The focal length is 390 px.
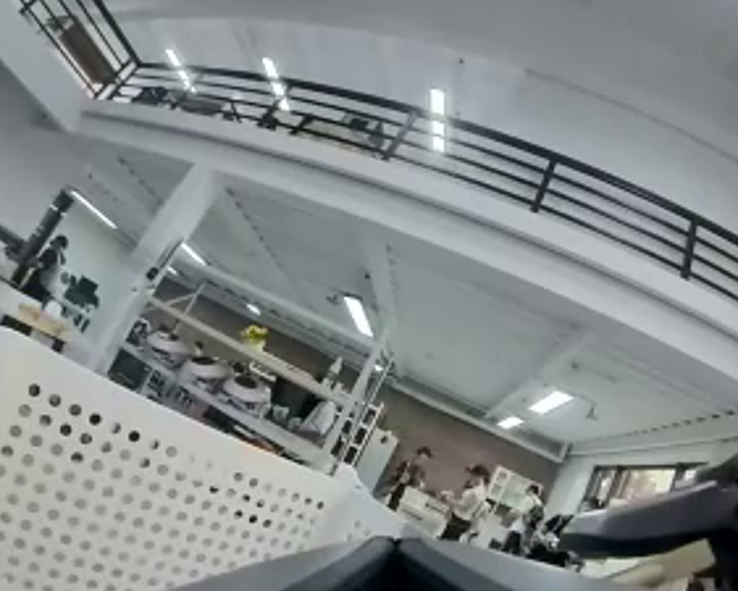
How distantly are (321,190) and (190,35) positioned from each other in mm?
4703

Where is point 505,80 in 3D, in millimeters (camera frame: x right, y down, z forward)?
(1531, -2503, 4220)

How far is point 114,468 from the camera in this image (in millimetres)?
252

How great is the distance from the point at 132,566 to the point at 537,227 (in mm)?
2789

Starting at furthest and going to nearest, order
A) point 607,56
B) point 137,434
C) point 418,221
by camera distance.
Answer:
1. point 607,56
2. point 418,221
3. point 137,434

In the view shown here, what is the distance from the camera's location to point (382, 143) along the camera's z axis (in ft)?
11.636

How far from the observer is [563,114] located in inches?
150.23

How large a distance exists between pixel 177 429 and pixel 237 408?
99.92 inches

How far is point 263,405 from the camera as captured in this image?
2780mm

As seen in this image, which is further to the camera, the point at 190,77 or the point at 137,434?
the point at 190,77

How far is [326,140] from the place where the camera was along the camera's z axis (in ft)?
11.676

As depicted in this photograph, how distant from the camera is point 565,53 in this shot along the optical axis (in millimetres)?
3665

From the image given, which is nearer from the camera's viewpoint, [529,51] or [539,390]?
[529,51]

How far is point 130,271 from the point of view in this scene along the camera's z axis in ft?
9.628

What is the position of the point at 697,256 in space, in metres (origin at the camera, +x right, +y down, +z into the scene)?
(2.605, -0.389, 2.643)

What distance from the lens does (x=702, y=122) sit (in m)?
3.265

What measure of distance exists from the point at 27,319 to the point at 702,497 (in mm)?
2205

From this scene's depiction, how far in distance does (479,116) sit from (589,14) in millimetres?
1757

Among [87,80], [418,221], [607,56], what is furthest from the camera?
[87,80]

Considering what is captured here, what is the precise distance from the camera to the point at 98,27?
3.711 m

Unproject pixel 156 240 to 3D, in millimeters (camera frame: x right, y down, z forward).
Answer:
(-1709, -475, 3018)

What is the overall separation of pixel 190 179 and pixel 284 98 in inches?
54.79
